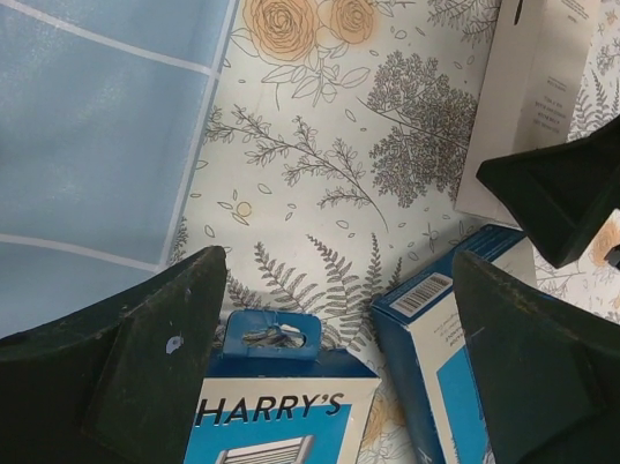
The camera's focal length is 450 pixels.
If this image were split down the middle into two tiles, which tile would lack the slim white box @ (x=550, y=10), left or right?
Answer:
left
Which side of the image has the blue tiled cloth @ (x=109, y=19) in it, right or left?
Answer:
left
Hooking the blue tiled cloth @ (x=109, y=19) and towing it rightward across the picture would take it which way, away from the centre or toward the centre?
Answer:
toward the centre
